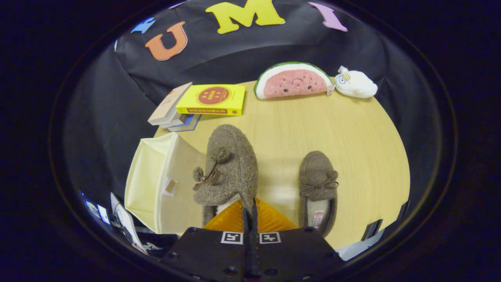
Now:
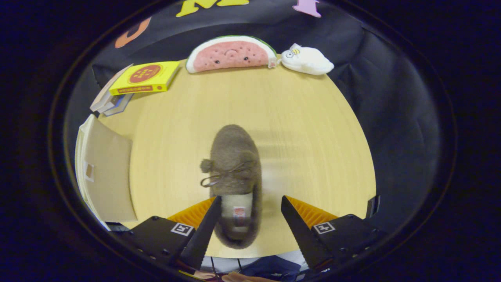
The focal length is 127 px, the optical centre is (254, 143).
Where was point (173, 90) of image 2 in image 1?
[247, 115]
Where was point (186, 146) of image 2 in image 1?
[275, 167]
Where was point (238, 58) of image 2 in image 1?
[303, 87]
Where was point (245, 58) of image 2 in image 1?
[309, 86]
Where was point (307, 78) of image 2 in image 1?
[358, 102]
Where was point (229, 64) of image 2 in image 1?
[295, 92]
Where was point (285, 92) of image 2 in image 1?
[345, 118]
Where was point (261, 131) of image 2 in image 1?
[333, 154]
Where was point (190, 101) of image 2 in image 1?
[270, 127]
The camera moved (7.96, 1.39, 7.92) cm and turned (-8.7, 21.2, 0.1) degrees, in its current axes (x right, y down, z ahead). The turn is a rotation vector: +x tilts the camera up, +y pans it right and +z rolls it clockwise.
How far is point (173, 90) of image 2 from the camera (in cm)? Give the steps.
Match in image 1: (247, 115)
Lens distortion: too large to triangulate
Estimated depth ≈ 30.5 cm
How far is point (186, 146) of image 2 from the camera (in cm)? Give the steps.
Match in image 1: (275, 167)
Lens distortion: too large to triangulate
Estimated depth ≈ 24.8 cm
